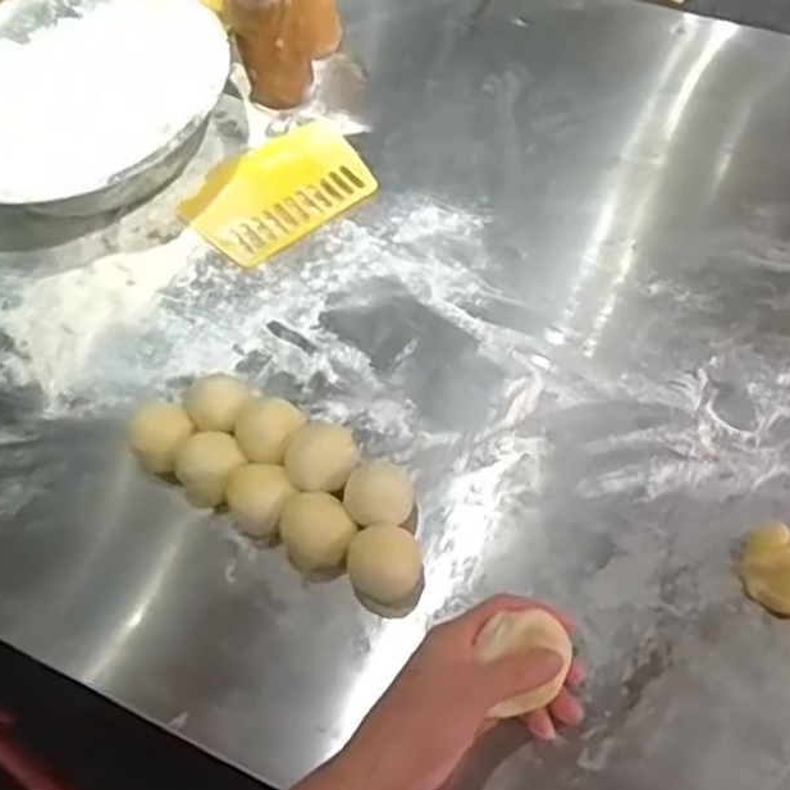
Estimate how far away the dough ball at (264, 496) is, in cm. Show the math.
Edges: (261, 463), (261, 538)
Actual span ≈ 5.3 cm
Apparent span = 538 - 463 = 75 px
Focal length ≈ 870 px
Depth = focal length · actual span / apparent span = 870 · 5.3 / 75 = 61.5 cm
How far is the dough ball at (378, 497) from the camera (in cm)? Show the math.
Edges: (342, 496), (414, 496)
Actual span ≈ 5.0 cm
Apparent span = 414 - 342 = 72 px
Depth = focal length · actual span / apparent span = 870 · 5.0 / 72 = 60.4 cm
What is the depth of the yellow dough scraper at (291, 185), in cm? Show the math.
Edges: (203, 238), (352, 146)
Actual span ≈ 15.7 cm
Apparent span = √((352 - 203)² + (238 - 146)²) = 175 px
Depth = focal length · actual span / apparent span = 870 · 15.7 / 175 = 78.1 cm
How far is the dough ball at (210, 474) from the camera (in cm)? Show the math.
Edges: (210, 431), (210, 507)
Actual span ≈ 5.5 cm
Apparent span = 507 - 431 = 76 px
Depth = focal length · actual span / apparent span = 870 · 5.5 / 76 = 63.0 cm
